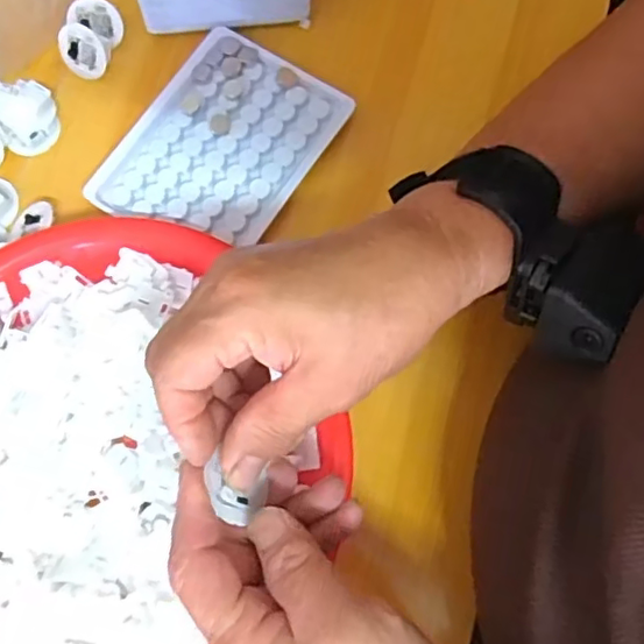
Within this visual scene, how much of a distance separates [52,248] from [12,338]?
0.165ft

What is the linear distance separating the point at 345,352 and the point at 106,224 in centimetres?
16.7

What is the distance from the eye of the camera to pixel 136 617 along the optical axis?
1.007 ft

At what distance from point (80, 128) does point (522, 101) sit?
24.8 centimetres

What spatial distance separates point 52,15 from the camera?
0.378m

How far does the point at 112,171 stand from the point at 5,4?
113 millimetres

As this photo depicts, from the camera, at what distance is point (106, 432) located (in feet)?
1.075

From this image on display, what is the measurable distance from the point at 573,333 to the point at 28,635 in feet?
0.881

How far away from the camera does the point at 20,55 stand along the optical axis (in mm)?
381

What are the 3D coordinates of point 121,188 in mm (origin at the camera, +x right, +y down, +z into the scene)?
(-111, -75, 364)

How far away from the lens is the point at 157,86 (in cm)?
40.4

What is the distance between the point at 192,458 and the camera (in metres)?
0.262

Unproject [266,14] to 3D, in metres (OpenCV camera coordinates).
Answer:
(-0.032, -0.179, 0.383)

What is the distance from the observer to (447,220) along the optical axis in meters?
0.269

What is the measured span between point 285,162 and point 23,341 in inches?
6.64

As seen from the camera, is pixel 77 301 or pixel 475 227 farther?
pixel 77 301

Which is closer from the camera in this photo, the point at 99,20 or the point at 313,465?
the point at 313,465

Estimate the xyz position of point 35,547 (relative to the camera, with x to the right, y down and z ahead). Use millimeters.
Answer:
(-133, 104, 308)

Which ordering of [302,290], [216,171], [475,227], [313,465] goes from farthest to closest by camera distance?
[216,171] → [313,465] → [475,227] → [302,290]

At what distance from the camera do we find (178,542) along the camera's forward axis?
242mm

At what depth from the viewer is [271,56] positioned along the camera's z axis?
0.380 m

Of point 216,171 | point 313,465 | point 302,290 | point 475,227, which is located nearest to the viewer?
point 302,290

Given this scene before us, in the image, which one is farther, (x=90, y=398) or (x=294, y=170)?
(x=294, y=170)
